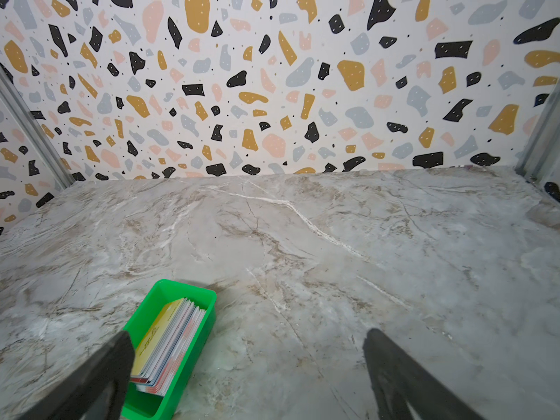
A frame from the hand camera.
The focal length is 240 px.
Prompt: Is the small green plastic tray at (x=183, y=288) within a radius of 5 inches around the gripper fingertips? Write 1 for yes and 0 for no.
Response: 0

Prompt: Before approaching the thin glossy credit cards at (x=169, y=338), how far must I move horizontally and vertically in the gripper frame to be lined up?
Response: 3.6 inches to the left and 5.9 inches down

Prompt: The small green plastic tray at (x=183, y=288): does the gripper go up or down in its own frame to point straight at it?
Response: down

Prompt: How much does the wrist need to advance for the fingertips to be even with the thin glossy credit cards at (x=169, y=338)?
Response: 4.4 inches

